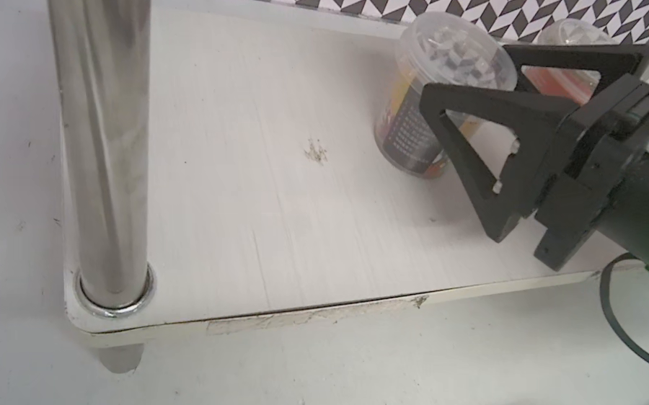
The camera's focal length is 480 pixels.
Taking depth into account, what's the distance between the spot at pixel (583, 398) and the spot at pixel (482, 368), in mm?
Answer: around 82 mm
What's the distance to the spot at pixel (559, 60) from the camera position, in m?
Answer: around 0.275 m
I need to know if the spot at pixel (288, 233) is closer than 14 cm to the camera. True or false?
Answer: false
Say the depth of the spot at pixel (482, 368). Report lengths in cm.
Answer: around 32.4 cm
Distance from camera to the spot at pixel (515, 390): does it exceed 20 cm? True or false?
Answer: true
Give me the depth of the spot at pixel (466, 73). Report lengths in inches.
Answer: around 10.7 in
